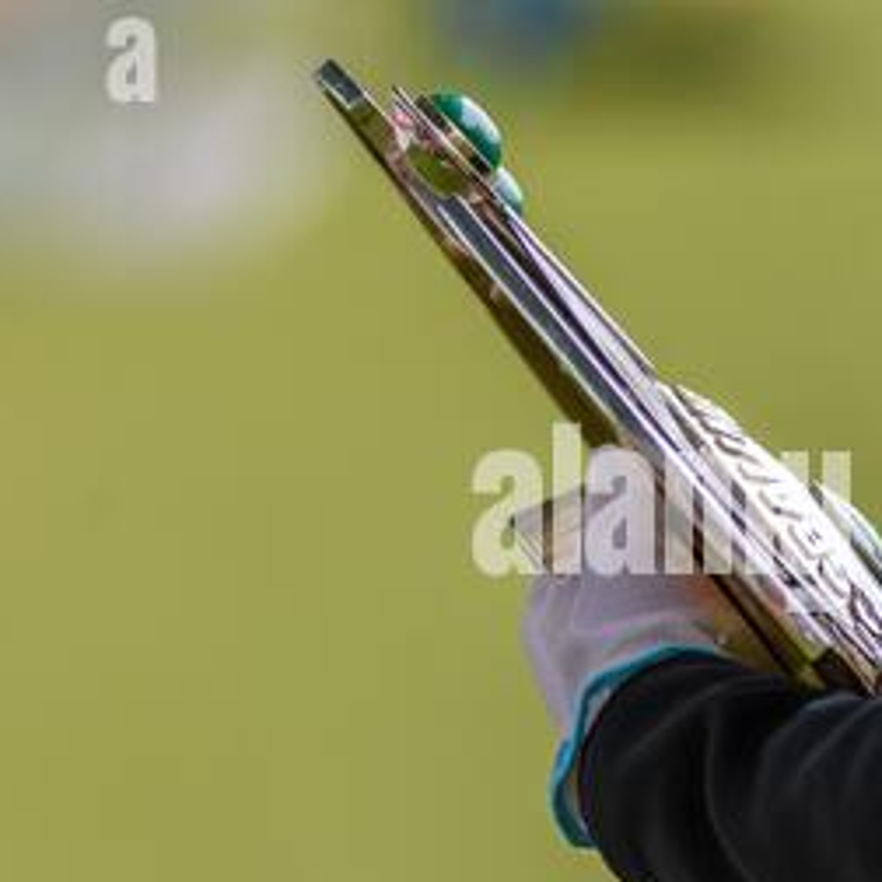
Operator: What's the z-distance of the white glove at (x=617, y=649) from the camera?
(a) 3.44 meters
(b) 1.14 meters
(c) 1.98 meters
Robot: (c)
Operator: what depth is pixel (x=757, y=785) at
(a) 3.54 meters
(b) 6.83 meters
(c) 1.84 meters
Robot: (c)
Operator: Could you estimate how far the silver trophy at (x=645, y=414) is from the camera?
(a) 1.14 meters
(b) 0.64 meters
(c) 2.02 meters
Robot: (c)
Operator: how far the silver trophy at (x=645, y=414) from the white glove at (x=617, y=649)
(a) 0.03 meters
(b) 0.27 meters
(c) 0.06 meters
(d) 0.13 meters
Robot: (d)
